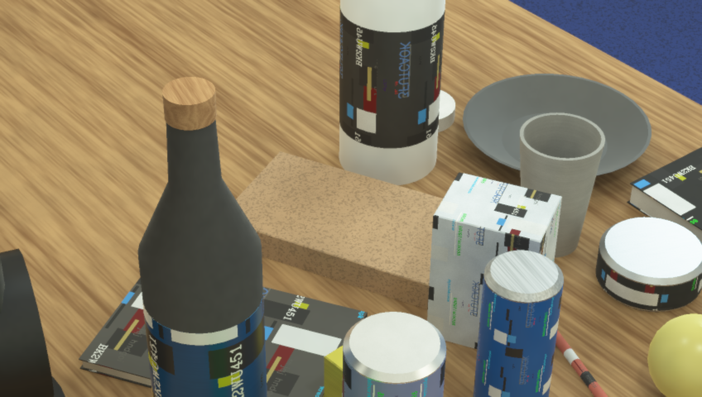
camera range to the box at <477, 238> (centimeters)	101
the can at <650, 264> distance from the cup at <562, 171> (centimeters)	10
est. distance point <367, 184> to the box at <477, 238> (centimeters)	21
the cup at <562, 171> z distance from camera (centimeters)	110
farther from camera (the plate at <550, 93> vs point <478, 318>)	plate at <550, 93>
estimated depth of the can at <650, 264> (centimeters)	110
point <96, 240> depth estimate (centimeters)	117
